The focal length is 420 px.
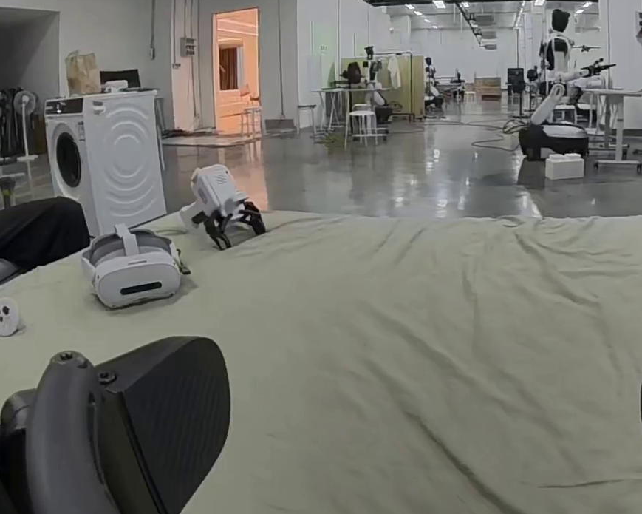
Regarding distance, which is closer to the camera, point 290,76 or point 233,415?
point 233,415

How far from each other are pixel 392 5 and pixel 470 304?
7.192 metres

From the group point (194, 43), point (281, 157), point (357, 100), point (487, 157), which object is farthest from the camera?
point (194, 43)

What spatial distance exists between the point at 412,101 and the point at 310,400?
662.5 cm

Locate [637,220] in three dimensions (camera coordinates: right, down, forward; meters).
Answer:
(0.756, -0.049, 0.818)

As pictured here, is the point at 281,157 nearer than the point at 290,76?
Yes

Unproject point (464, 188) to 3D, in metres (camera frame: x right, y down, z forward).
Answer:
(1.152, -0.538, 3.217)

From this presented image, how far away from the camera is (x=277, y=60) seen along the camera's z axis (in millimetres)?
6645

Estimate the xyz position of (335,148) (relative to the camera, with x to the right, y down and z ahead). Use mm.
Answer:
(176, -1422, 5430)

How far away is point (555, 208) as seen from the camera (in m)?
2.398

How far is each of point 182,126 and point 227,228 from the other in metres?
6.954

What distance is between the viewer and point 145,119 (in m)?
2.498

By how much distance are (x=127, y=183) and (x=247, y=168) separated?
232.6 cm

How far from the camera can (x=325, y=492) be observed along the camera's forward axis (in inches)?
14.27

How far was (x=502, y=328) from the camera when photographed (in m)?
0.557

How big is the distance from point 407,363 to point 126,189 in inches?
95.20

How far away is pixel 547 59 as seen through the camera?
3214 mm

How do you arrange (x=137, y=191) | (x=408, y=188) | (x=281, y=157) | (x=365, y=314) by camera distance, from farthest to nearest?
(x=281, y=157) > (x=408, y=188) > (x=137, y=191) > (x=365, y=314)

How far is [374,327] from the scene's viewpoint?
2.029ft

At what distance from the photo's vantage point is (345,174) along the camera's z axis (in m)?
4.118

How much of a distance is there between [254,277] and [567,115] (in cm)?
429.5

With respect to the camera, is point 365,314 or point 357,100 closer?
point 365,314

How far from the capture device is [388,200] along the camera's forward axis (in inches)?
124.05
